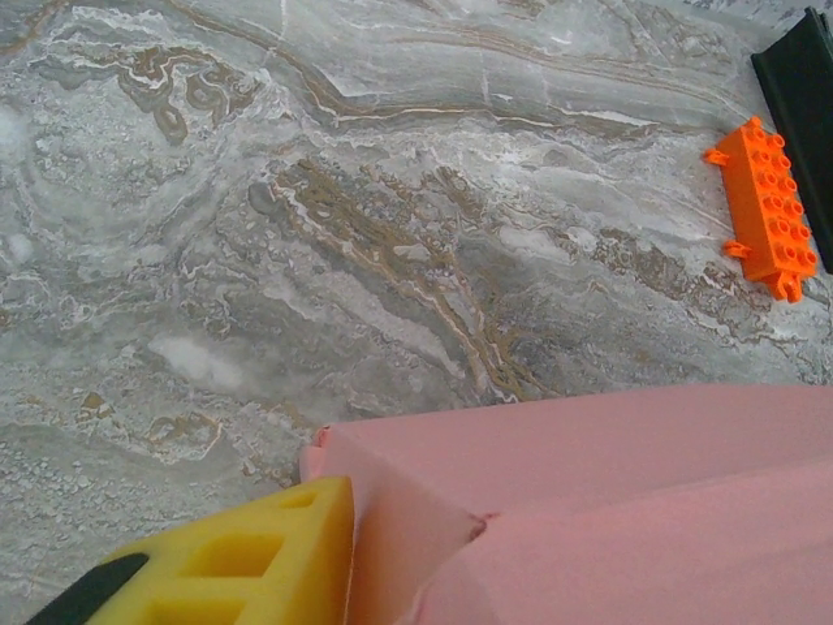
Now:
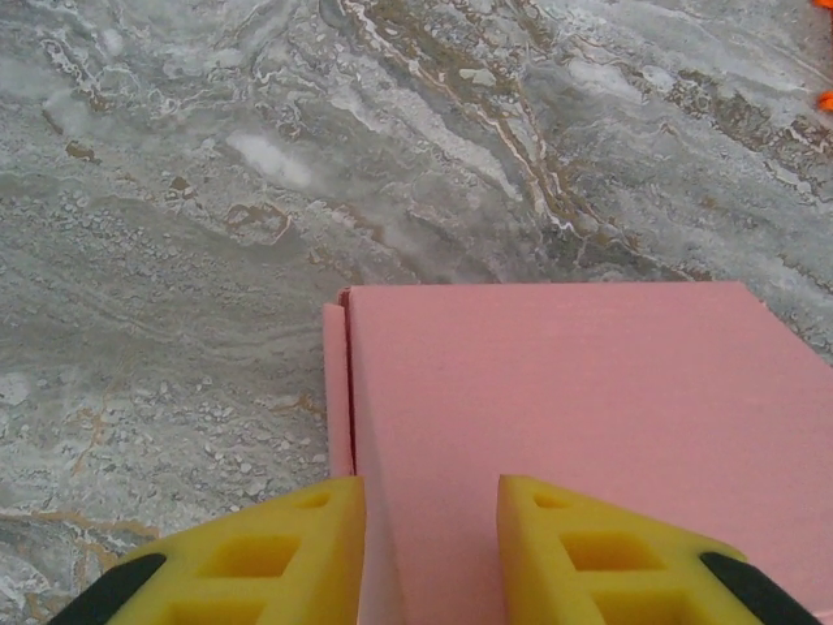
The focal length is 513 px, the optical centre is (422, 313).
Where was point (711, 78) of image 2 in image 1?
[629, 234]
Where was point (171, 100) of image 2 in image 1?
[85, 307]
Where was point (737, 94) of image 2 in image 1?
[653, 247]
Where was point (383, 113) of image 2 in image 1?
[318, 300]
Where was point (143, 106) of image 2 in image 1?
[53, 315]
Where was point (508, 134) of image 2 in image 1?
[446, 309]
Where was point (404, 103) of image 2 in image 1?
[339, 287]
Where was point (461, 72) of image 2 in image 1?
[395, 249]
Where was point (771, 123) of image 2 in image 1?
[686, 271]
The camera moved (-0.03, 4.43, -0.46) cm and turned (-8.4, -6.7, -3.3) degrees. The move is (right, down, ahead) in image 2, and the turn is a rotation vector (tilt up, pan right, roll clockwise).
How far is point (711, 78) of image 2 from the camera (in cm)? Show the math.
In image 1: (629, 234)
Lens distortion: small
With the camera's turn undone = (629, 234) rotated by (8.4, 6.7, 3.3) degrees = (718, 163)
Parallax in y = 163 − 78 = 85 px
Pixels from centre = 163 − 313 = -150 px
Depth = (focal length × move down − pixels from centre × move ahead) / parallax = (513 × 4.43 − (-150) × (-0.46)) / 85 = (2272.59 − 69) / 85 = 2203.59 / 85 = 25.9 cm
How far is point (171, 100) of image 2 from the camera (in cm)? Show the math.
In image 1: (85, 307)
Lens distortion: small
With the camera's turn undone = (85, 307) rotated by (8.4, 6.7, 3.3) degrees = (164, 217)
Parallax in y = 217 − 100 = 117 px
Pixels from centre = 217 − 313 = -96 px
Depth = (focal length × move down − pixels from centre × move ahead) / parallax = (513 × 4.43 − (-96) × (-0.46)) / 117 = (2272.59 − 44.16) / 117 = 2228.43 / 117 = 19.0 cm
